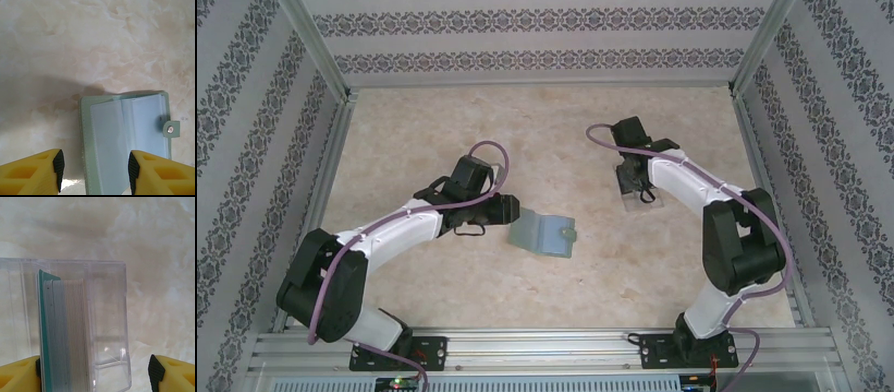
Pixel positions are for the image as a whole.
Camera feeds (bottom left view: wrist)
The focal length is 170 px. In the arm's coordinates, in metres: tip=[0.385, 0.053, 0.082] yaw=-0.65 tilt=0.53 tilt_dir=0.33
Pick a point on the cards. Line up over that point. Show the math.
Cards: pixel (65, 337)
Going straight down, the gripper lands at: (74, 335)
Offset right in the image ≈ -0.019 m
Offset up in the image ≈ 0.016 m
Image right, in the arm's axes = (cos(yaw), sin(yaw)) = (cos(-0.65), sin(-0.65)) = (0.796, -0.605)
Image up, in the arm's axes = (-sin(yaw), cos(yaw)) = (0.605, 0.796)
Move = offset right * image right + offset up * image up = -0.019 * (0.796, -0.605) + 0.016 * (0.605, 0.796) = (-0.005, 0.024) m
Goal = tip + move = (0.385, 0.053) + (-0.005, 0.024) = (0.380, 0.077) m
Distance to move = sqrt((-0.005)^2 + 0.024^2) = 0.025 m
Lined up already (within 0.02 m)? 0.025 >= 0.02, so no
